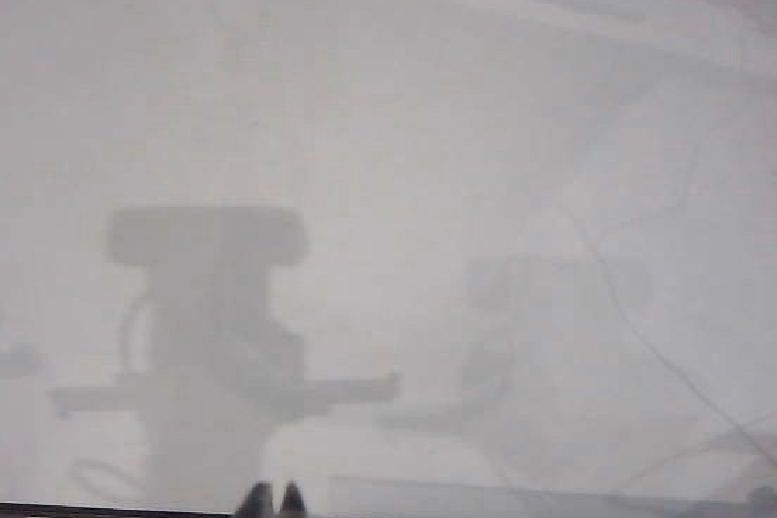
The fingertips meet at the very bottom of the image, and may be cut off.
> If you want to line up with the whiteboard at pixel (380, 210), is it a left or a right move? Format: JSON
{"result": "right"}
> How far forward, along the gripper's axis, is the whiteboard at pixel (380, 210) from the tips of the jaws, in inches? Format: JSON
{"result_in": 12.4}
